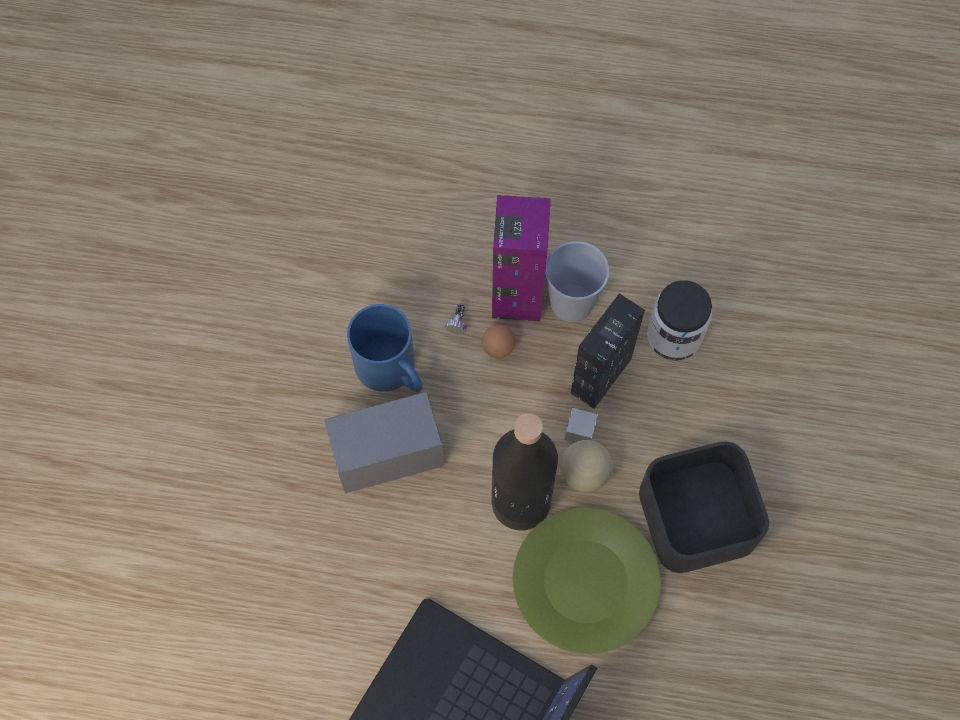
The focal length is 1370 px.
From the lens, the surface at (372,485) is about 5.8 feet away.
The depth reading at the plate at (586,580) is 5.6 feet.
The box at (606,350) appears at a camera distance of 5.4 feet.
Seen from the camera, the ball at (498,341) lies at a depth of 5.9 feet.
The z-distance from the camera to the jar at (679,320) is 5.7 feet.
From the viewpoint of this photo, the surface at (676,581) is 5.7 feet away.
